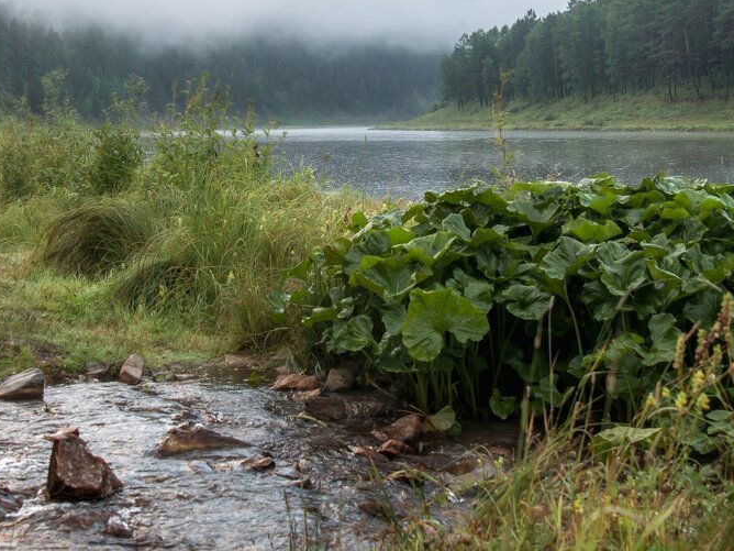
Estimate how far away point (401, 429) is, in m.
5.094
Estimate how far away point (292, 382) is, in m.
6.176
